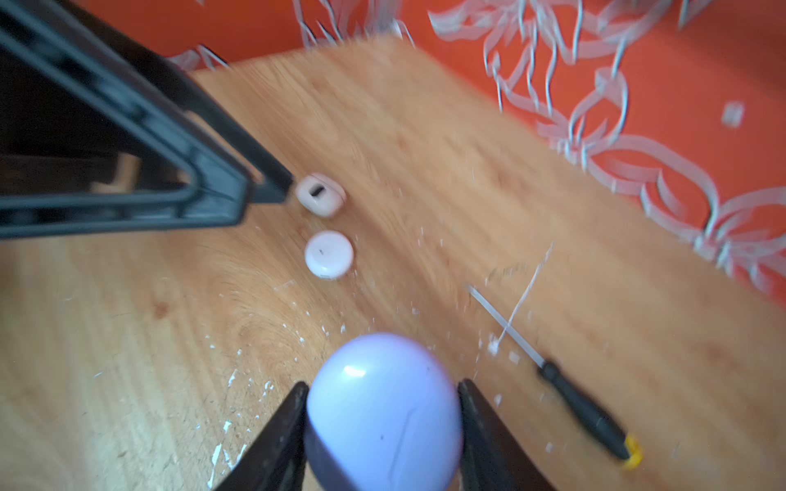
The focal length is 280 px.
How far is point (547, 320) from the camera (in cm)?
30.0
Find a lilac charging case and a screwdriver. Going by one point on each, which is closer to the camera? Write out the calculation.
Lilac charging case: pixel (383, 425), depth ≈ 7.6 cm
Screwdriver: pixel (593, 416), depth ≈ 23.3 cm
Depths: 7.6 < 23.3
Answer: lilac charging case
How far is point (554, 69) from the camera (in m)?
0.47
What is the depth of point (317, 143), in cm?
39.8
